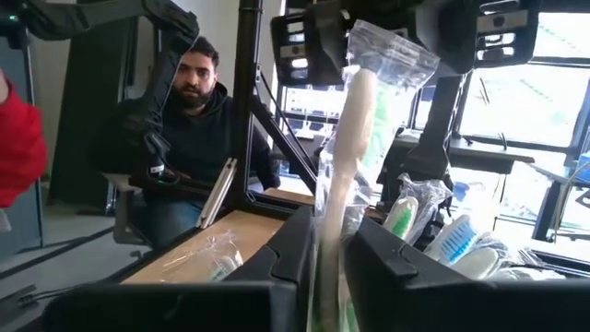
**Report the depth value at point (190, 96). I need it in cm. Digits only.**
108.2

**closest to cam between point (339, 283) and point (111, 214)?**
point (339, 283)

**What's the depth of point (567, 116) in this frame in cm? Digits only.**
284.7

